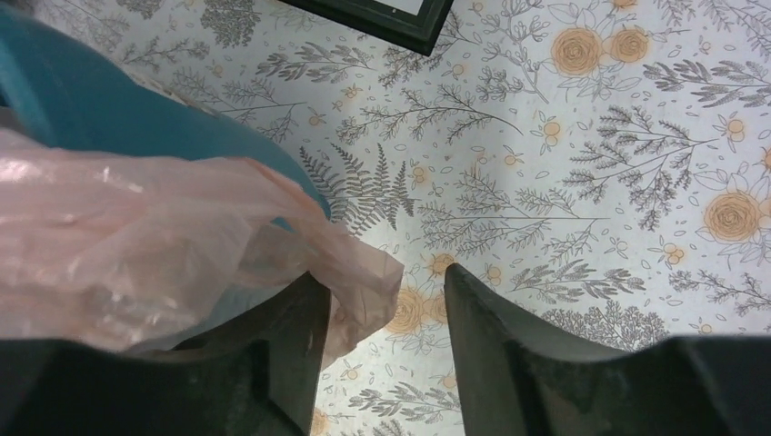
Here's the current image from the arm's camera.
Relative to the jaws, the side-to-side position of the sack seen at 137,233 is 49 millimeters to the left.
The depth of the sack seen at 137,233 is 77 millimeters.
